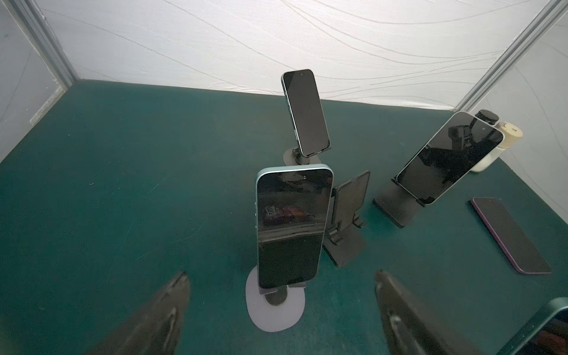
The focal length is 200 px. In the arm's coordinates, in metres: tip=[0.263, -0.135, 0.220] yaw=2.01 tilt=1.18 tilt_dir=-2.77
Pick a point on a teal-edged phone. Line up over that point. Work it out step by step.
Teal-edged phone: pixel (290, 224)
Going straight down, the gripper lands at: (251, 328)
Error right in the image ≈ 0.024 m
Error up in the image ≈ 0.065 m
Image right, in the arm's axes = (cos(yaw), sin(yaw)) = (cos(2.01), sin(2.01)) = (-0.425, 0.905)
Image up, in the arm's axes = (-sin(yaw), cos(yaw)) = (-0.905, -0.425)
Move = error right × image right + error up × image up = 0.024 × (-0.425, 0.905) + 0.065 × (-0.905, -0.425) = (-0.069, -0.006) m
New position = tip + move = (0.263, -0.135) + (-0.069, -0.006) = (0.194, -0.141) m
Distance to move = √((-0.069)² + (-0.006)²) = 0.069 m
Lined up to begin with (within 0.02 m)? 0.069 ≥ 0.02, so no
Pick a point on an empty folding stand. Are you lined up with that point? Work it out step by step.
Empty folding stand: pixel (347, 215)
Going straight down, the gripper lands at: (251, 328)
Error right in the image ≈ 0.130 m
Error up in the image ≈ 0.124 m
Image right, in the arm's axes = (cos(yaw), sin(yaw)) = (cos(2.01), sin(2.01)) = (-0.425, 0.905)
Image up, in the arm's axes = (-sin(yaw), cos(yaw)) = (-0.905, -0.425)
Move = error right × image right + error up × image up = 0.130 × (-0.425, 0.905) + 0.124 × (-0.905, -0.425) = (-0.167, 0.065) m
New position = tip + move = (0.263, -0.135) + (-0.167, 0.065) = (0.096, -0.070) m
Distance to move = √((-0.167)² + 0.065²) = 0.179 m
Lined up (within 0.02 m)? 0.179 ≥ 0.02, so no
